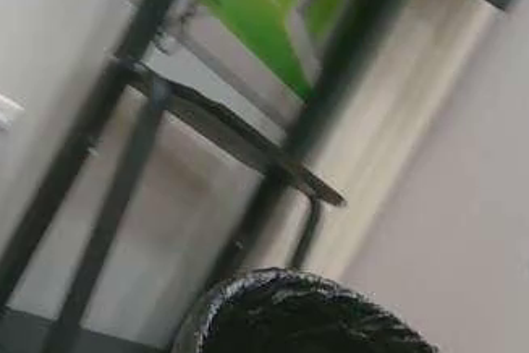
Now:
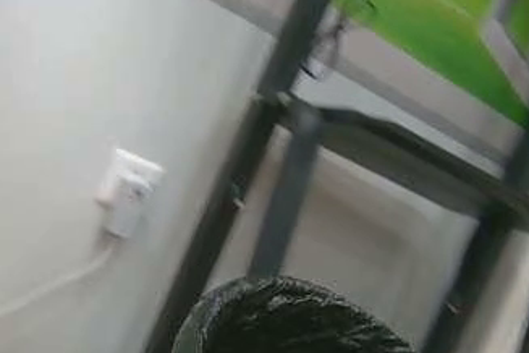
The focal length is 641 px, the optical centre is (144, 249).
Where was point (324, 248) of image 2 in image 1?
[146, 187]
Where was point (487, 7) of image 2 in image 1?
[293, 1]
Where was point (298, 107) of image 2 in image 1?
[152, 78]
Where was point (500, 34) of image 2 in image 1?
[299, 25]
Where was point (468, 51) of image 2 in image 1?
[275, 35]
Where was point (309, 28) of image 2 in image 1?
[164, 4]
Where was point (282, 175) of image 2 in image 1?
[136, 136]
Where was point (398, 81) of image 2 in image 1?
[221, 54]
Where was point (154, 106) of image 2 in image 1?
[21, 51]
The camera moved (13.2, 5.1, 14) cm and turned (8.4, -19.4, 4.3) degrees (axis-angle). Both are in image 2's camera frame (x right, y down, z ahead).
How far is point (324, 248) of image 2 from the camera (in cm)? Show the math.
In image 1: (146, 187)
Lens distortion: small
Corrected for the turn = (146, 187) rotated by (-8.4, 19.4, -4.3) degrees = (370, 273)
Parallax in x = 370 - 324 = 46 px
Pixels from centre = 370 - 144 = 226 px
Depth = (focal length · move right - pixels from centre · move ahead) / parallax = (641 · 13.2 - 226 · 14) / 46 = (8461.2 - 3164) / 46 = 5297.2 / 46 = 115.2 cm
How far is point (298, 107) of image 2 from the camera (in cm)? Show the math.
In image 1: (152, 78)
Lens distortion: small
Corrected for the turn = (152, 78) rotated by (-8.4, 19.4, -4.3) degrees = (365, 161)
Parallax in x = 365 - 298 = 67 px
Pixels from centre = 365 - 144 = 221 px
Depth = (focal length · move right - pixels from centre · move ahead) / parallax = (641 · 13.2 - 221 · 14) / 67 = (8461.2 - 3094) / 67 = 5367.2 / 67 = 80.1 cm
